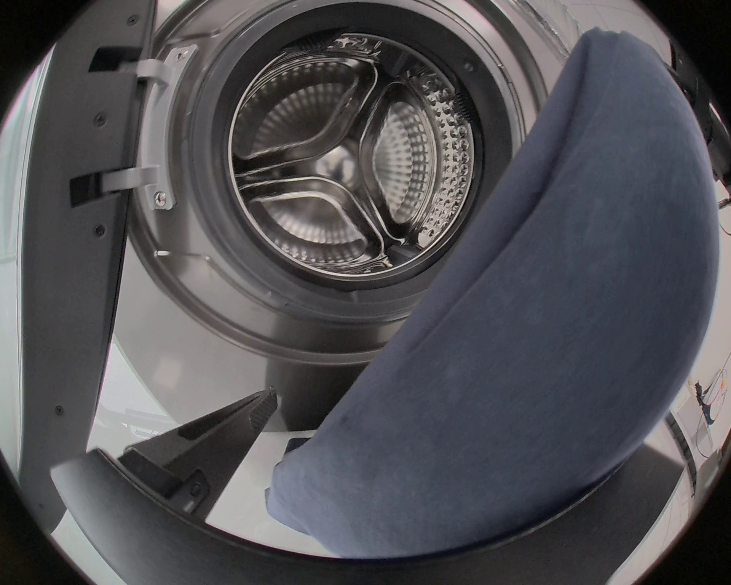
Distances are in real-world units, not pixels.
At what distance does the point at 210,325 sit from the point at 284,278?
0.10 m

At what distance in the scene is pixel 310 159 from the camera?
357 mm

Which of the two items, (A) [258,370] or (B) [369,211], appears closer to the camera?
(A) [258,370]

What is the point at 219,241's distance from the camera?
0.14m

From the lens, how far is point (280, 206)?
0.40 metres

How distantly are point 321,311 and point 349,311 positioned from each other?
0.03m

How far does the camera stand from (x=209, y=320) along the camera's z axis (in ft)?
0.56

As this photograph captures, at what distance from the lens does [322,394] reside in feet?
0.95

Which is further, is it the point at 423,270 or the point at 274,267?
the point at 423,270

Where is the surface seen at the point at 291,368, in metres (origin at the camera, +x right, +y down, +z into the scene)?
(-0.095, 0.099, 0.239)

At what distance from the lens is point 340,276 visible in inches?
10.86

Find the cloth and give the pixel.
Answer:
[532, 343]

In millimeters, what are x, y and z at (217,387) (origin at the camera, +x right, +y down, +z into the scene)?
(-210, 136, 226)

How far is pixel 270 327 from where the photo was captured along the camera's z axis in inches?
8.02

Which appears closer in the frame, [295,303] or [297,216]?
[295,303]

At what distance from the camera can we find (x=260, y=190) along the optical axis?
1.215 feet

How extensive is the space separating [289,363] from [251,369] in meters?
0.05

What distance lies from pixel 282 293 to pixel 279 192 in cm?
31.1
